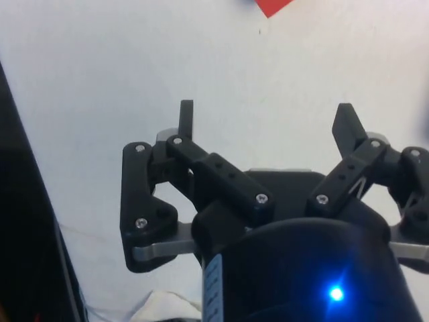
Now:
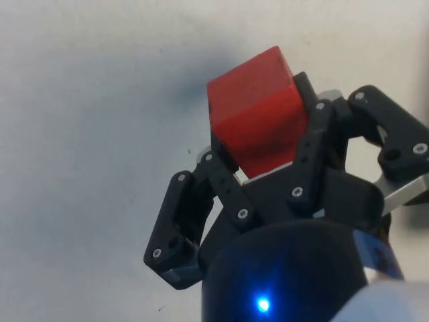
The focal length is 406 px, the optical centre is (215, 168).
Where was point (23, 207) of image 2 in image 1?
[116, 67]
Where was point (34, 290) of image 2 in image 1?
[105, 152]
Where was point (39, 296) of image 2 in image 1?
[107, 159]
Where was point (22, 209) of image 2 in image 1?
[115, 69]
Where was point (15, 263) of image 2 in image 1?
[96, 122]
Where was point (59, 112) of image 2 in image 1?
out of view
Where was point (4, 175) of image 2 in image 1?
[109, 33]
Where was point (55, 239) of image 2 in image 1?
[134, 103]
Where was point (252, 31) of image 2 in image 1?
out of view
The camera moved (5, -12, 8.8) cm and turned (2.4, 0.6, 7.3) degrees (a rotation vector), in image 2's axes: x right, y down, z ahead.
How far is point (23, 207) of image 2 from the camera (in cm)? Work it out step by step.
Same point in image 1: (116, 67)
Lens distortion: small
With the camera's turn undone = (116, 67) rotated by (-2.4, -0.6, -7.3) degrees = (101, 98)
Disparity in y = 98 - 207 = -109 px
Pixels from centre = 98 - 168 = -70 px
Depth = (focal length × move down - pixels from centre × move ahead) / disparity = (406 × (-12) - (-70) × 8.8) / (-109) = (-4872 - (-616)) / (-109) = -4256 / (-109) = 39.0 cm
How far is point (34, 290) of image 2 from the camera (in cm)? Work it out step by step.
Same point in image 1: (105, 152)
Lens distortion: small
With the camera's turn undone = (105, 152) rotated by (-2.4, -0.6, -7.3) degrees = (100, 183)
Disparity in y = 183 - 290 = -107 px
Pixels from centre = 183 - 168 = 15 px
Depth = (focal length × move down - pixels from centre × move ahead) / disparity = (406 × (-12) - 15 × 8.8) / (-107) = (-4872 - 132) / (-107) = -5004 / (-107) = 46.8 cm
